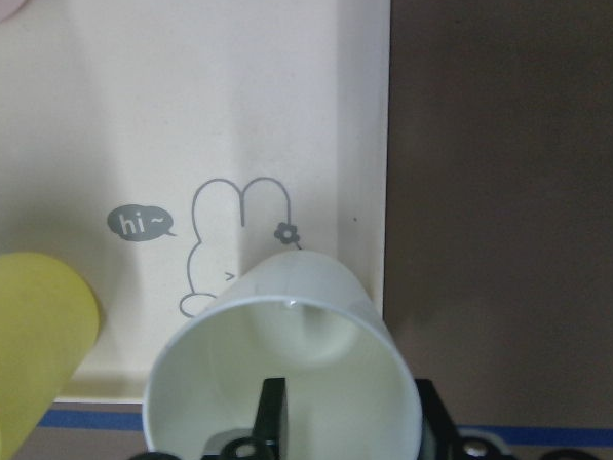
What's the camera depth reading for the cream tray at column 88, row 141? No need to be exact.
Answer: 200 millimeters
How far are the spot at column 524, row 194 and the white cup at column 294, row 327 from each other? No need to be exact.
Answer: 114 millimeters
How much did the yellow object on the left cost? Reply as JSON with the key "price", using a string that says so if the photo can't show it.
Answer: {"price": "can't tell from the photo"}
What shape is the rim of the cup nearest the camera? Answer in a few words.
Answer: Round, like a circle
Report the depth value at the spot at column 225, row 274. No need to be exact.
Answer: 211 millimeters
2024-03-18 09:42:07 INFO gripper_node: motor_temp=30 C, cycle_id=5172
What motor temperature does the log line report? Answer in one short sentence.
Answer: The log line reports a motor temperature of 30 C.
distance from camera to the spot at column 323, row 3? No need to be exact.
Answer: 182 millimeters
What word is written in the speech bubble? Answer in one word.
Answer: hi
